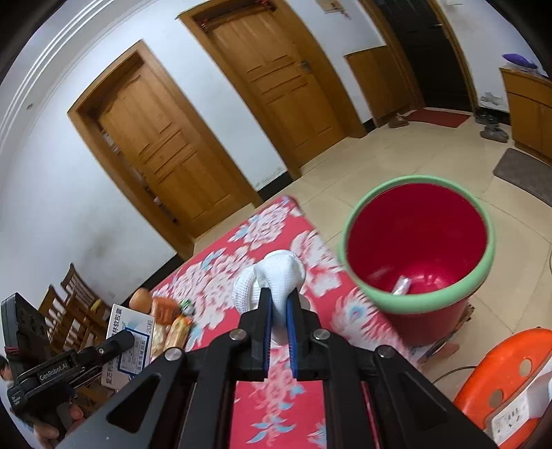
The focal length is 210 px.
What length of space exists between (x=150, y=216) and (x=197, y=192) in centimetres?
55.3

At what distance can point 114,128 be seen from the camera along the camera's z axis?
1454mm

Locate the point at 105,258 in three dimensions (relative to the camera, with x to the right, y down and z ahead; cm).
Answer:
(-180.6, 19.0, 169.7)

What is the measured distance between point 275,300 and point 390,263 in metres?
0.40

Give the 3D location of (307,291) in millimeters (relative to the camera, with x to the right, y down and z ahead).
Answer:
(39, 65, 263)

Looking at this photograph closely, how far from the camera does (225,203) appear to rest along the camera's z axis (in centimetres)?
212.0

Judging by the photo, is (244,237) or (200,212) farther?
(200,212)

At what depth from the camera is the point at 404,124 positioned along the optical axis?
162.7cm

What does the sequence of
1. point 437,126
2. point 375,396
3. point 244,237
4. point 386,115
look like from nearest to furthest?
1. point 375,396
2. point 244,237
3. point 437,126
4. point 386,115

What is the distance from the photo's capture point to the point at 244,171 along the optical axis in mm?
1807

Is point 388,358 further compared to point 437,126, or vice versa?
point 437,126

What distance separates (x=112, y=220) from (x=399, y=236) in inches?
86.26

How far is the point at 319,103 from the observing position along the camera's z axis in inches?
74.51

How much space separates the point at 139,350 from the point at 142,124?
2.17 meters

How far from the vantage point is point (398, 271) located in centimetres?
42.7

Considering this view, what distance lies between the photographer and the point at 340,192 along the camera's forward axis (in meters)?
1.42

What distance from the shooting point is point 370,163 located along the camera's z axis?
148.6 cm
